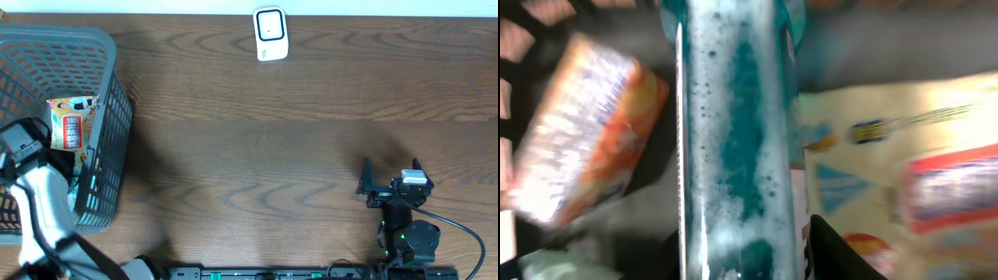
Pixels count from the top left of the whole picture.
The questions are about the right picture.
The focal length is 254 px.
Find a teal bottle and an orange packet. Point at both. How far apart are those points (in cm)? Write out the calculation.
Teal bottle: at (734, 140), depth: about 6.3 cm
Orange packet: at (578, 132), depth: about 9.7 cm
Offset across the image: about 6.2 cm
Depth offset = 9.7 - 6.3 = 3.4 cm
Distance = sqrt(offset across the image^2 + depth offset^2) = sqrt(6.2^2 + 3.4^2) = 7.1 cm
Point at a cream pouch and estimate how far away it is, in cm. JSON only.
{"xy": [905, 156], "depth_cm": 13.3}
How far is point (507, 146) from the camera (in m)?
0.12
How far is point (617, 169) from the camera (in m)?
0.12
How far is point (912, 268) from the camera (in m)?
0.14
